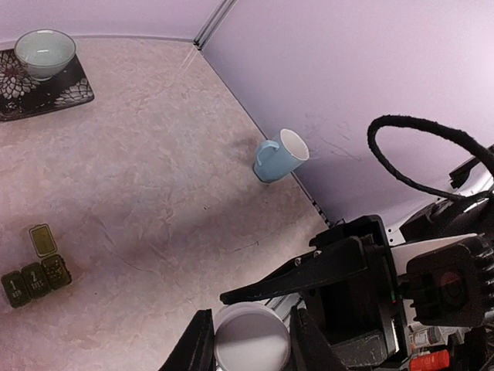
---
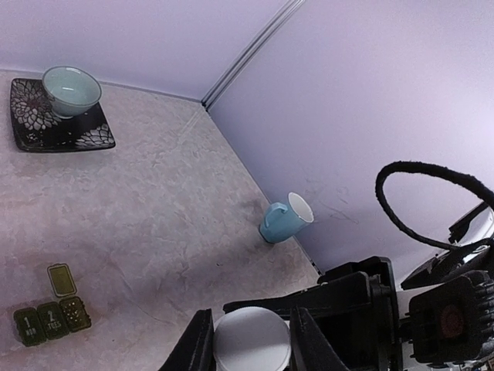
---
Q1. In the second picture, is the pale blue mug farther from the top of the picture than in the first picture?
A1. yes

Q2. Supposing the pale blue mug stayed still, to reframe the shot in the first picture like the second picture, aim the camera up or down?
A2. up

